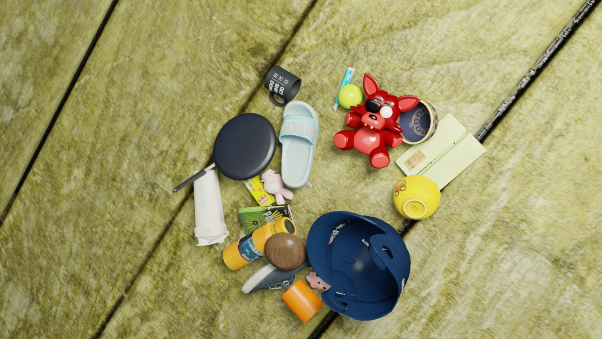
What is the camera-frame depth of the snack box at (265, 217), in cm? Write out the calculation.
Edge pixels: (241, 222), (290, 208)
Actual size across the view ≈ 14.6 cm
Size in pixels = √((290 - 241)² + (222 - 208)²) = 51 px
Focal length ≈ 430 px
Depth = focal length · actual size / size in pixels = 430 · 14.6 / 51 = 123.1 cm
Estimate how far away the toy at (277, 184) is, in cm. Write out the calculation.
Edge pixels: (263, 172), (285, 203)
Actual size across the view ≈ 10.7 cm
Size in pixels = √((285 - 263)² + (203 - 172)²) = 38 px
Depth = focal length · actual size / size in pixels = 430 · 10.7 / 38 = 121.1 cm
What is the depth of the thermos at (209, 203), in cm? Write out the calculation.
Edge pixels: (207, 171), (220, 243)
Actual size across the view ≈ 21.6 cm
Size in pixels = √((220 - 207)² + (243 - 171)²) = 73 px
Depth = focal length · actual size / size in pixels = 430 · 21.6 / 73 = 127.2 cm
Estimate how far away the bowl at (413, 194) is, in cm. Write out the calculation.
Edge pixels: (392, 197), (440, 197)
Actual size across the view ≈ 12.0 cm
Size in pixels = 440 - 392 = 48 px
Depth = focal length · actual size / size in pixels = 430 · 12.0 / 48 = 107.5 cm
